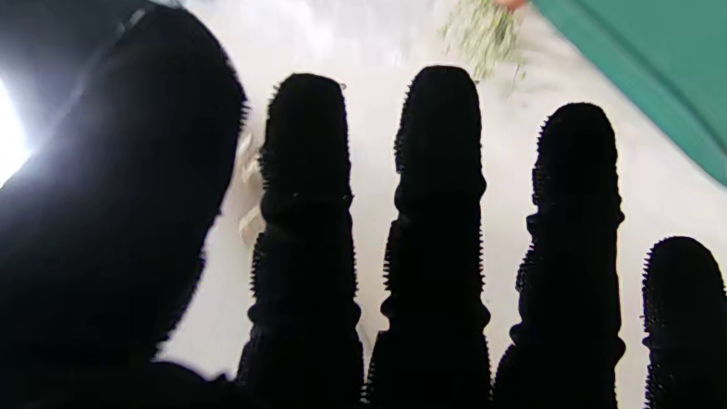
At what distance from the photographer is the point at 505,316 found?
67.9cm

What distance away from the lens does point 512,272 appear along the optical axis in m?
0.68

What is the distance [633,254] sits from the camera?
1.933 ft

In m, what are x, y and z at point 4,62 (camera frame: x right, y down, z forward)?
(-1.892, -0.754, 2.772)

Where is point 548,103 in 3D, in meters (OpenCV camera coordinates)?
(0.259, -0.141, 0.681)

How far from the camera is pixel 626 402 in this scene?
0.57 meters

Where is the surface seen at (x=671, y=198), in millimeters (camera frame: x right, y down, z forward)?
(368, -7, 575)

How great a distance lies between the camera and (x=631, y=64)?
0.820 feet

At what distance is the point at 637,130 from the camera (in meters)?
0.61

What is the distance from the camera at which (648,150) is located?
59.7 cm

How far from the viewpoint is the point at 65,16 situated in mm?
2794

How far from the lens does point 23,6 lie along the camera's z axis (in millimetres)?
2752

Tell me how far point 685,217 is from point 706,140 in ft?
1.24
